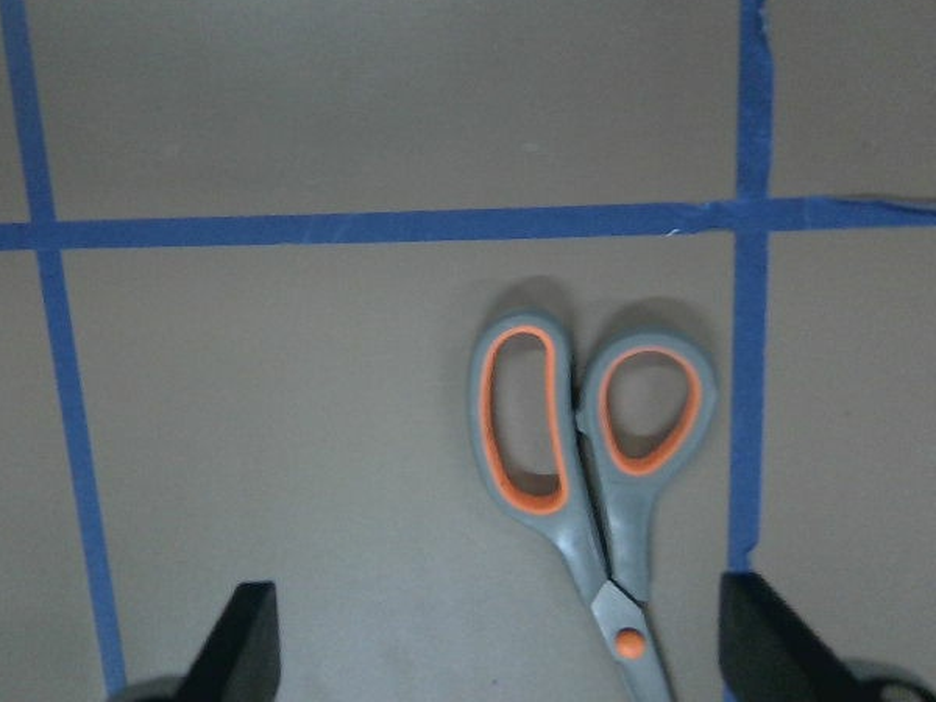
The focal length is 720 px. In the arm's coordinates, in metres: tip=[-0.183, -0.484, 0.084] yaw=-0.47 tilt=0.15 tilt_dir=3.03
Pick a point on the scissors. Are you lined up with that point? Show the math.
Scissors: pixel (609, 562)
Spot straight below the gripper: (514, 457)
Error right in the picture ≈ 0.032 m
Error up in the picture ≈ -0.034 m
Picture right, in the arm's axes = (cos(yaw), sin(yaw)) = (cos(-0.47), sin(-0.47)) = (0.892, -0.453)
Picture up, in the arm's axes = (-sin(yaw), cos(yaw)) = (0.453, 0.892)
Move = error right × picture right + error up × picture up = 0.032 × (0.892, -0.453) + (-0.034) × (0.453, 0.892) = (0.013, -0.045) m
Target = tip + move = (-0.183, -0.484) + (0.013, -0.045) = (-0.170, -0.529) m
Length of the move = √(0.013² + (-0.045)²) = 0.047 m
Lined up (within 0.02 m)? 0.047 ≥ 0.02, so no
